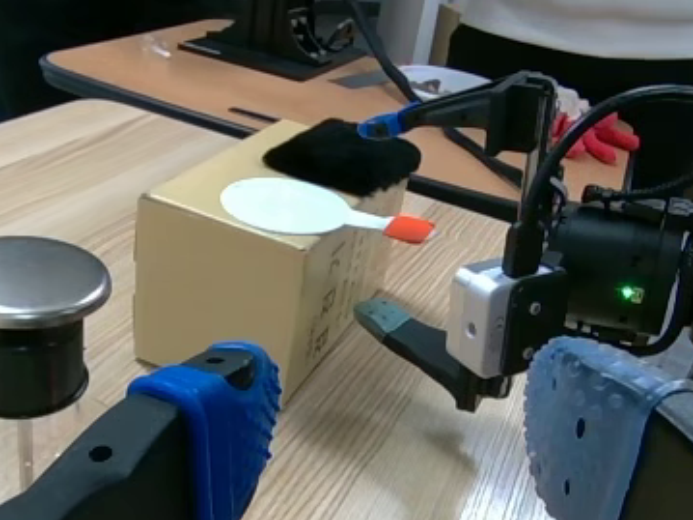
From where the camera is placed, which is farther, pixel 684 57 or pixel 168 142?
pixel 684 57

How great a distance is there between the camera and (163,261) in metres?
0.40

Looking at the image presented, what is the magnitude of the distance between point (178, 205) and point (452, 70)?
82.6 centimetres

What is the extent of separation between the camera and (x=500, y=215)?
2.437 feet

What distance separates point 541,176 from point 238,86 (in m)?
0.69

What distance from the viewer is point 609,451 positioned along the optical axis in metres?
0.12

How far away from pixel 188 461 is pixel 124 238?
18.44 inches

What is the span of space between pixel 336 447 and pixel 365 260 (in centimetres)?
13.0

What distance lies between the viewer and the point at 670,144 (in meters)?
1.08

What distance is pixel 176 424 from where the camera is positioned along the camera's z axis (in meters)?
0.11

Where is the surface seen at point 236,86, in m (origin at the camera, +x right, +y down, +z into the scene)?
(-0.132, -0.206, 0.936)

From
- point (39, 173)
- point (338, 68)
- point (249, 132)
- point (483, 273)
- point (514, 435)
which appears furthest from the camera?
point (338, 68)

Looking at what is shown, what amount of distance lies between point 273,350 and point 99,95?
57.3 cm

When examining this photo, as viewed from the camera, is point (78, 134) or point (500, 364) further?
point (78, 134)

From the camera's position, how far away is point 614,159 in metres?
0.94

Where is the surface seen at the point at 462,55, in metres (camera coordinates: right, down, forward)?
(0.171, -0.301, 1.164)

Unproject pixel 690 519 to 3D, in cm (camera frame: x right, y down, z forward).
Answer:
(4.5, 3.4, 9.7)

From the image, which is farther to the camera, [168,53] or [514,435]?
[168,53]

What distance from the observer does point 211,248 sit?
38.8cm

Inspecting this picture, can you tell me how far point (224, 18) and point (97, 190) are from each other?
2.566 feet

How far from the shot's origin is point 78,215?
0.58m

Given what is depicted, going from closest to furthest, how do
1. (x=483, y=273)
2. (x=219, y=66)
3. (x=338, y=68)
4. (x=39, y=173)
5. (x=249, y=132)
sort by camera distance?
(x=483, y=273) → (x=39, y=173) → (x=249, y=132) → (x=219, y=66) → (x=338, y=68)

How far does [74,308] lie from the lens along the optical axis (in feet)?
0.68
